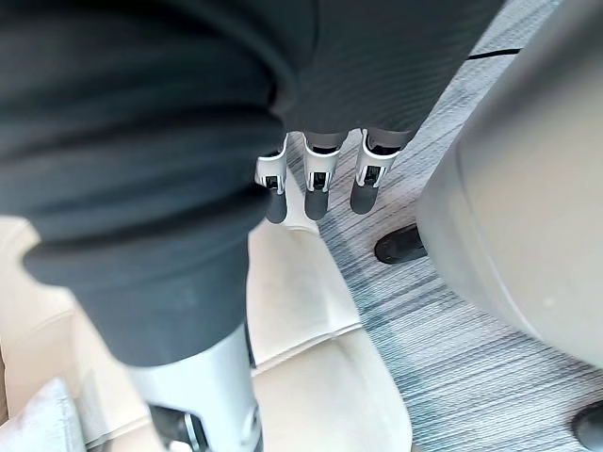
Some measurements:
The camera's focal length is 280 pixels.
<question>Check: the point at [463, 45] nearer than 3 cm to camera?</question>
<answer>No.</answer>
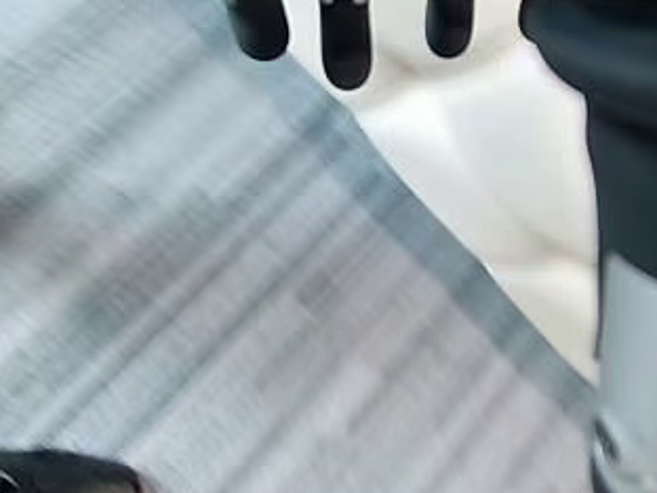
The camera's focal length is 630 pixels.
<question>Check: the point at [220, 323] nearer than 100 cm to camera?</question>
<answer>Yes.</answer>
